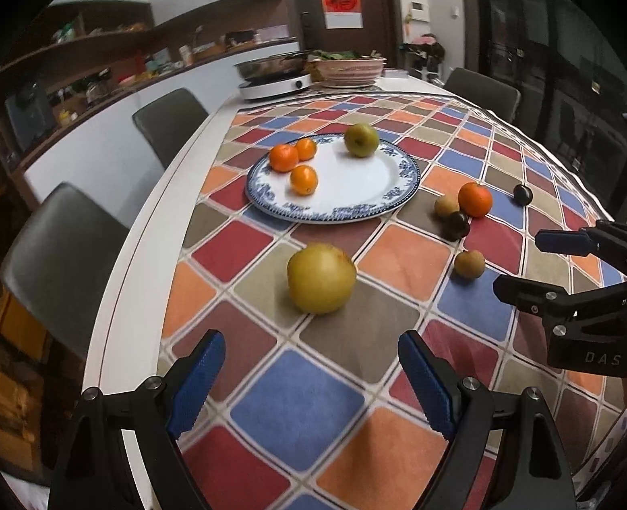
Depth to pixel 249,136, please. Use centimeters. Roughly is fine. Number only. 45
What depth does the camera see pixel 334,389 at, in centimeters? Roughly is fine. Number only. 14
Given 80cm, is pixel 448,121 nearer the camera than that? yes
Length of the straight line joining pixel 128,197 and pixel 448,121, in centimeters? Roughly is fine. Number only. 116
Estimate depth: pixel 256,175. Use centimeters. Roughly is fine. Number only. 31
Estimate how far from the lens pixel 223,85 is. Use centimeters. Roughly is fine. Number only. 148
